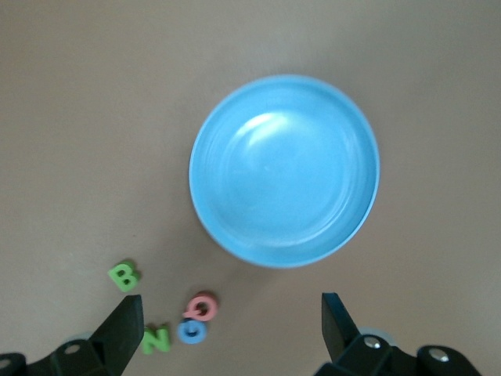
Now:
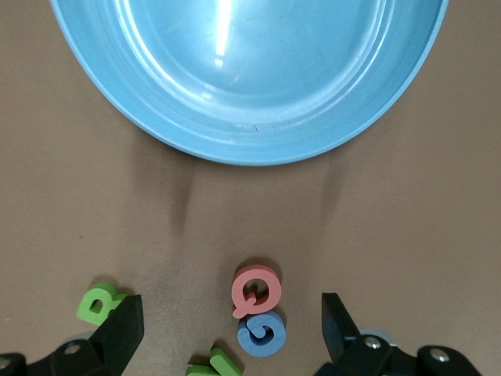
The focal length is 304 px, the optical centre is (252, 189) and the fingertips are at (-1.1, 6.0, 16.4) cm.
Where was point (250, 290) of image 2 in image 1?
[199, 306]
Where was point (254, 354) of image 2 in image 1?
[181, 339]
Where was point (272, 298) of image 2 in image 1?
[208, 315]
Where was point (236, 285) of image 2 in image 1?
[194, 300]
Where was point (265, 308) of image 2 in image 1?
[202, 319]
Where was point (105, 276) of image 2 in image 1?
[133, 259]
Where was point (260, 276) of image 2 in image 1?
[208, 302]
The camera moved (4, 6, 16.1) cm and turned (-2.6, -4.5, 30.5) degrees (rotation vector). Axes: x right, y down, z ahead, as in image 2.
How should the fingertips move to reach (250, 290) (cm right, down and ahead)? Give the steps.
In image 1: (199, 306)
Lens distortion: small
Corrected for the turn = (199, 306) rotated by (2.6, 4.5, -30.5) degrees = (284, 295)
Shift in x = 284 - 250 = 34 px
Pixels from centre = 284 - 252 = 32 px
Depth = (focal length * move right - pixels from centre * move ahead) / shift = (304 * 4 - 32 * 16.1) / 34 = (1216 - 515.2) / 34 = 700.8 / 34 = 20.6 cm
Right of the camera = (x - centre x) * depth / focal length = (250 - 252) * 20.6 / 304 = -0.1 cm
Down from the camera = (y - centre y) * depth / focal length = (290 - 189) * 20.6 / 304 = 6.8 cm
Offset = (right, down, depth) - fingertips = (-0.1, 6.8, 20.6) - (-1.1, 6.0, 16.4) = (1.0, 0.8, 4.2) cm
Between the fingers? no
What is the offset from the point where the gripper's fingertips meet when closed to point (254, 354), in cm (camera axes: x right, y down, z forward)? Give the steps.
In image 1: (181, 339)
Lens distortion: small
Corrected for the turn = (181, 339) rotated by (2.6, 4.5, -30.5) degrees = (286, 331)
Shift in x = 286 - 254 = 32 px
Pixels from centre = 286 - 252 = 34 px
Depth = (focal length * move right - pixels from centre * move ahead) / shift = (304 * 4 - 34 * 16.1) / 32 = (1216 - 547.4) / 32 = 668.6 / 32 = 20.9 cm
Right of the camera = (x - centre x) * depth / focal length = (254 - 252) * 20.9 / 304 = 0.1 cm
Down from the camera = (y - centre y) * depth / focal length = (354 - 189) * 20.9 / 304 = 11.3 cm
Offset = (right, down, depth) - fingertips = (0.1, 11.3, 20.9) - (-1.1, 6.0, 16.4) = (1.2, 5.3, 4.5) cm
Between the fingers? no
